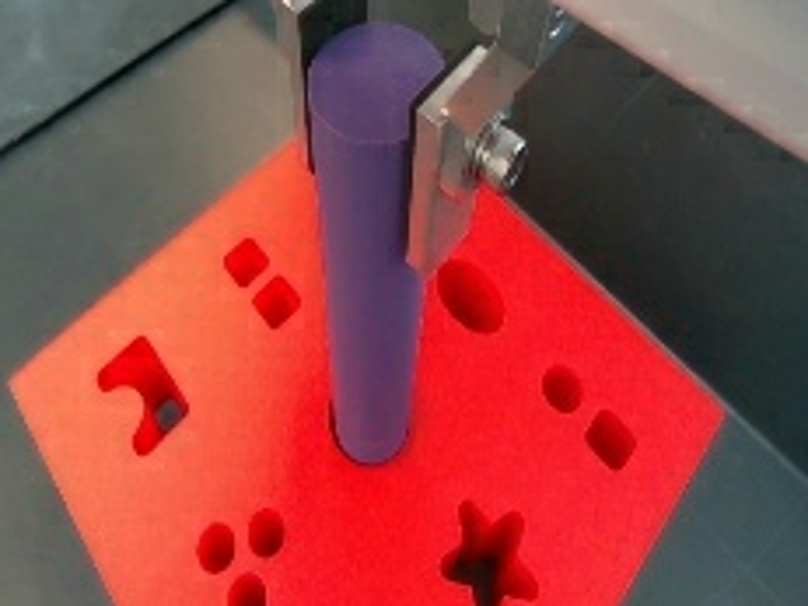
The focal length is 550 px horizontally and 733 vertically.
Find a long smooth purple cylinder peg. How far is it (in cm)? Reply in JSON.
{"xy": [365, 85], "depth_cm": 12.0}
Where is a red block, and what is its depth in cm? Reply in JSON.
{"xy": [264, 576], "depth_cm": 20.9}
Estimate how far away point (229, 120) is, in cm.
38.1
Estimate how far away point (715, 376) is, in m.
0.294
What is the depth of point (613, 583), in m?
0.208
